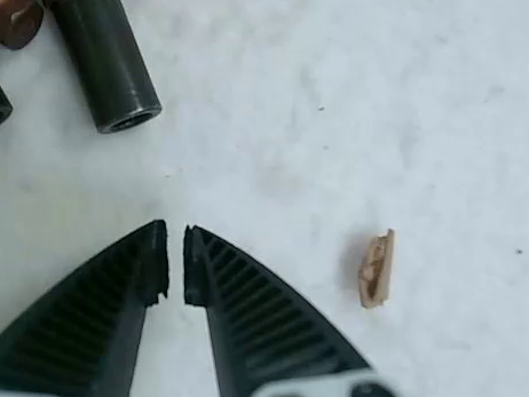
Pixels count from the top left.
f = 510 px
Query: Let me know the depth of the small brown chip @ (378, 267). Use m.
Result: 0.139 m or so.
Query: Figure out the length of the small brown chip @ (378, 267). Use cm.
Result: It measures roughly 2.0 cm.
